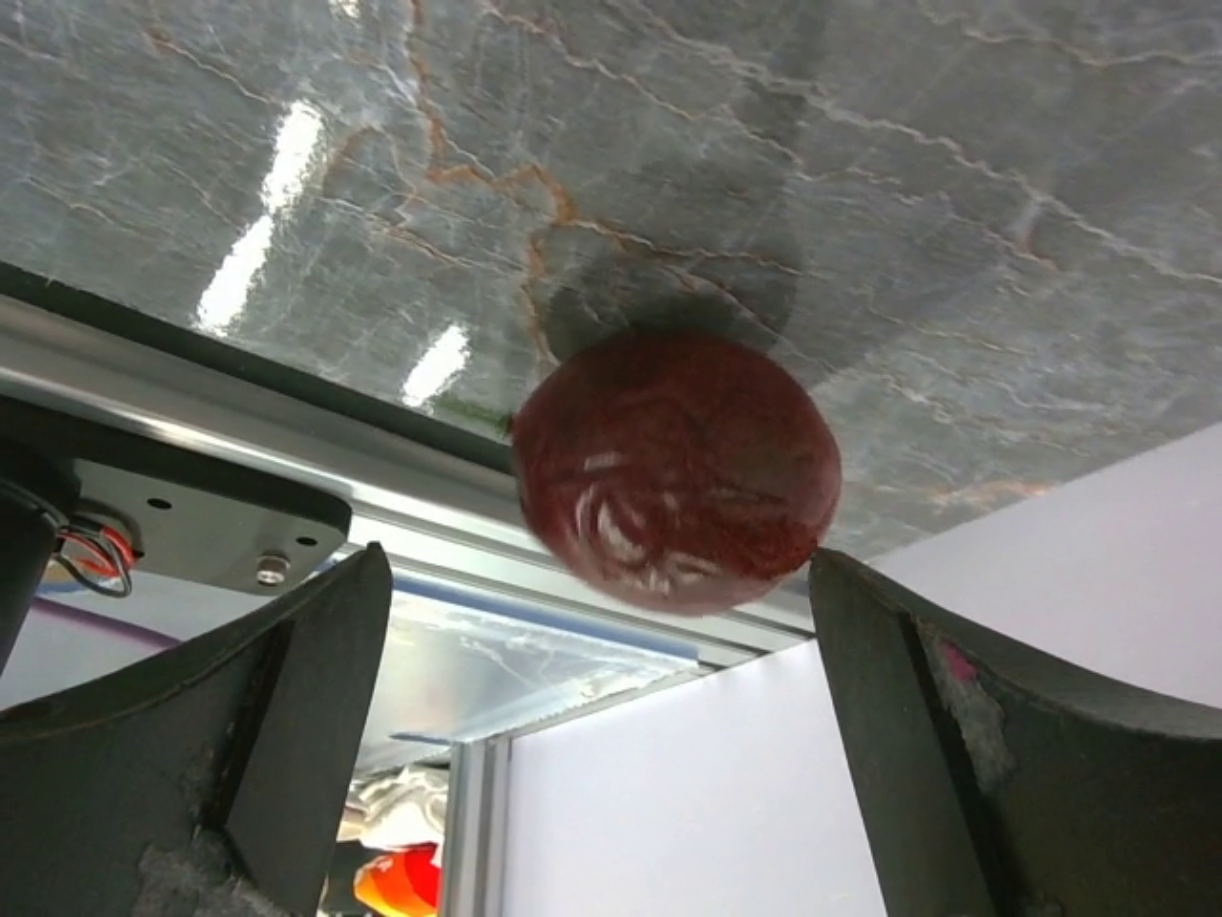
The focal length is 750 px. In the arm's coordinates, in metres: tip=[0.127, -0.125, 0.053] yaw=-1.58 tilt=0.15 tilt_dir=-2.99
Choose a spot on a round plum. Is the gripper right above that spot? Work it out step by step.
Round plum: at (673, 472)
Where the gripper would land: (598, 564)
Gap right in the picture: about 0.014 m
Gap up in the picture: about 0.022 m
Picture right, in the arm's axes = (cos(yaw), sin(yaw)) = (cos(-1.58), sin(-1.58)) = (-0.009, -1.000)
Picture up, in the arm's axes = (-sin(yaw), cos(yaw)) = (1.000, -0.009)
Move = gap right * picture right + gap up * picture up = 0.014 * (-0.009, -1.000) + 0.022 * (1.000, -0.009) = (0.022, -0.014) m
Goal = tip + move = (0.127, -0.125) + (0.022, -0.014) = (0.149, -0.139) m
Length of the move = sqrt(0.022^2 + (-0.014)^2) = 0.026 m
Lined up (within 0.02 m)? 0.026 >= 0.02, so no
